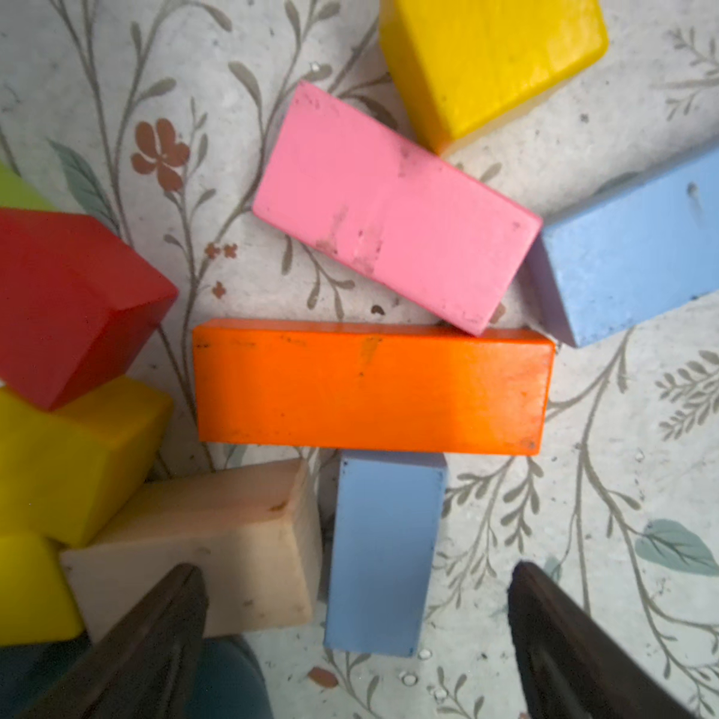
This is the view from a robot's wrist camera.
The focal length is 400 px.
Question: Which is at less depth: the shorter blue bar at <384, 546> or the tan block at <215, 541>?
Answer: tan block

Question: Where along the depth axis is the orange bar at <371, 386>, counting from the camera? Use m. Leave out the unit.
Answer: 0.102

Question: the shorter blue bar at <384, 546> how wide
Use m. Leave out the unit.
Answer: 0.029

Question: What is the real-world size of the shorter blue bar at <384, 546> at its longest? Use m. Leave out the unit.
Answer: 0.060

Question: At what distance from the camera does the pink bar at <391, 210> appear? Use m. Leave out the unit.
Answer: 0.091

